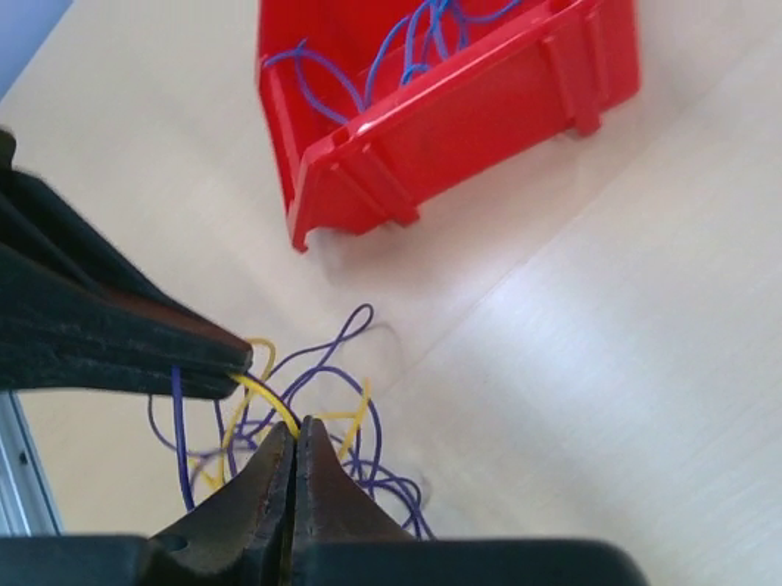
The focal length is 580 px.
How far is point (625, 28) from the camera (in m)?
0.213
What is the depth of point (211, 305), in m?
0.355
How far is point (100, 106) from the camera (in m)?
0.473
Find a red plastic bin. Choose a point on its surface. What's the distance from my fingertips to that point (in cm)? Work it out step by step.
Where the fingertips would meet: pixel (300, 432), depth: about 14.9 cm
Red plastic bin: pixel (539, 72), depth: about 22.2 cm
Forward = object depth - fingertip depth = 22.2 - 14.9 = 7.3 cm
Right of the fingertips: about 8.9 cm
Down from the fingertips: about -12.9 cm
Total distance = sqrt(forward^2 + right^2 + down^2) = sqrt(7.3^2 + 8.9^2 + (-12.9)^2) = 17.3 cm
